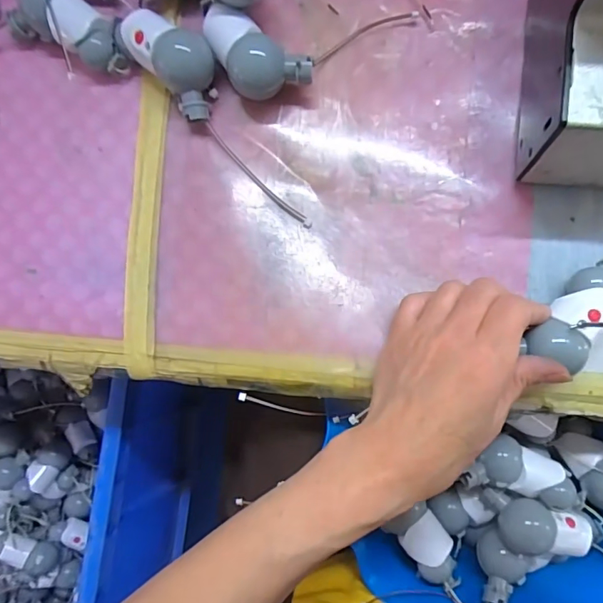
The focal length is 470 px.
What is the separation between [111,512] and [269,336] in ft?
0.893

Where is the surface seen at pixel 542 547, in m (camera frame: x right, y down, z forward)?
(0.165, 0.168, 0.310)

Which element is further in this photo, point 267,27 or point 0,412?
point 0,412

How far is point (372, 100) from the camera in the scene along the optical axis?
0.318m

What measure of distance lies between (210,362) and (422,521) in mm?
189

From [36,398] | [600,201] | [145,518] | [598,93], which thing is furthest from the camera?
[36,398]

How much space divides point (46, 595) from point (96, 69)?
0.608 m

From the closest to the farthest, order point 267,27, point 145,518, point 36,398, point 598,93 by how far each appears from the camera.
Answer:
point 598,93, point 267,27, point 145,518, point 36,398

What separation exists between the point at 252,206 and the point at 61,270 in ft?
0.459

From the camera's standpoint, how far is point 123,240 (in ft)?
1.065

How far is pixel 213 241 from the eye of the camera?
0.315 m

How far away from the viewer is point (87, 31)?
314 mm

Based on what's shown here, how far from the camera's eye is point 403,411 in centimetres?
24.4

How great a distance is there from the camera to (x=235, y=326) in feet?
1.024

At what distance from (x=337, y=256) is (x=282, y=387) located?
0.095m

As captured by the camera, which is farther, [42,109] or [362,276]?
[42,109]

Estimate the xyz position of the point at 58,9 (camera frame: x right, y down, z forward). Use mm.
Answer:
(-153, -184, 313)

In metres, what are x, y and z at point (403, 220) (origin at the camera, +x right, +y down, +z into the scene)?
(0.067, -0.053, 0.308)

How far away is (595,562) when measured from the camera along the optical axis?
12.87 inches

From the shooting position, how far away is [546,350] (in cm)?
26.5

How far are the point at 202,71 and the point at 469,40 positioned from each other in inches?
6.93

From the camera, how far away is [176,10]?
1.111 feet
